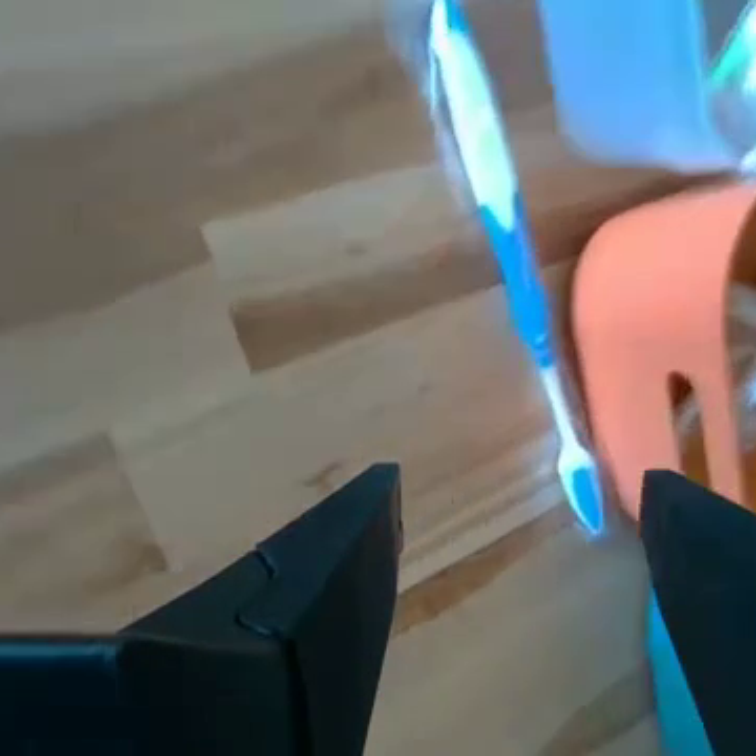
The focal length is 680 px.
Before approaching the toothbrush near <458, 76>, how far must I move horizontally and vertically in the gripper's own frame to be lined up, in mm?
left: 10 millimetres, up: 73 millimetres

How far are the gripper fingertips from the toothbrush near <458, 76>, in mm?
148 millimetres

